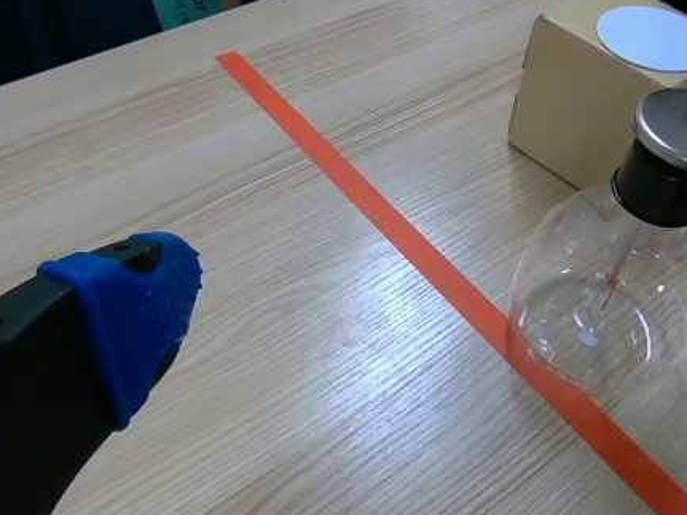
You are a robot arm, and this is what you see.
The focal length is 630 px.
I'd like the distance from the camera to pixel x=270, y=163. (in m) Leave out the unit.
0.447
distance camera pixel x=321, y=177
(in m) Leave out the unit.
0.435
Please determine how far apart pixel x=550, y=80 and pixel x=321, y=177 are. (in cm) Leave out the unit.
16.6
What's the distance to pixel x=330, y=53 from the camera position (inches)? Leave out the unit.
20.8
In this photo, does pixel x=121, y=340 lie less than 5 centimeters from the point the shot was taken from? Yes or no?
no
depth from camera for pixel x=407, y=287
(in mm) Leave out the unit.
375
